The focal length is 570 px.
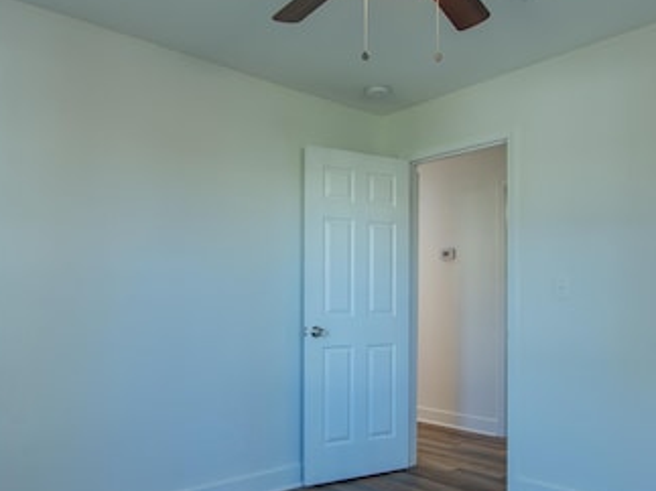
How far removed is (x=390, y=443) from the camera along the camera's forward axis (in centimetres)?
388

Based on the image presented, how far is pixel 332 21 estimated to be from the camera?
294 cm

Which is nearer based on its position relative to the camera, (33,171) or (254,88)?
(33,171)

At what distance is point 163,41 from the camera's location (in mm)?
3158

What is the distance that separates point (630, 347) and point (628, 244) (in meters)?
0.54

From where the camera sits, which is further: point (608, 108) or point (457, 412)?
point (457, 412)

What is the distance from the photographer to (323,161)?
381 cm

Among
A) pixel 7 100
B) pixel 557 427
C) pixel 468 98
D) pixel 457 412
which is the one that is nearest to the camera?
pixel 7 100

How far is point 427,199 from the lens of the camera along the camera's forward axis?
227 inches

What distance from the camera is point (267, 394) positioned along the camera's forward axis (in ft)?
11.4

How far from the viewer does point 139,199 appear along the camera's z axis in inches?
121

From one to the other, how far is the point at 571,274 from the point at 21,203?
2.86m

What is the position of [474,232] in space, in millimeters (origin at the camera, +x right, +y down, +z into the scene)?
(1348, -100, 5384)

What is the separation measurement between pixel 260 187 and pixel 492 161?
2574mm

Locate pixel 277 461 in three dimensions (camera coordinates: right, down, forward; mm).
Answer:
(-321, 1364, 3470)

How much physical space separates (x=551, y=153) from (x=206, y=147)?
6.48ft

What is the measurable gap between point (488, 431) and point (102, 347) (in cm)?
359

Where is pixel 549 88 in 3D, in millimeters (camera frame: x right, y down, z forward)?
(1252, -875, 3401)

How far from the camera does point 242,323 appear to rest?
342 centimetres

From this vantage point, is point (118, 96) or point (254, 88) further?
point (254, 88)

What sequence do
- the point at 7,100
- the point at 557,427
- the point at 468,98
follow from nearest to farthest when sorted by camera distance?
1. the point at 7,100
2. the point at 557,427
3. the point at 468,98

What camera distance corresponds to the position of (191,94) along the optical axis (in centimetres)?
333

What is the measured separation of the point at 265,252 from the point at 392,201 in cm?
104
